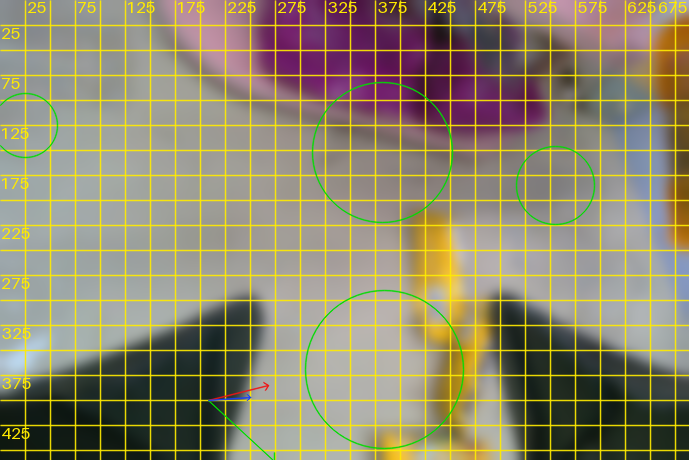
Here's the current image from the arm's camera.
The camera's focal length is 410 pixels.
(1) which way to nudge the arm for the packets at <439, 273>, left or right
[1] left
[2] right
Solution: [2]
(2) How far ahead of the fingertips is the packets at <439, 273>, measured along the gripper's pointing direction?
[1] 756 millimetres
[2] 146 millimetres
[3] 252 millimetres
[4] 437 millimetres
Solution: [2]
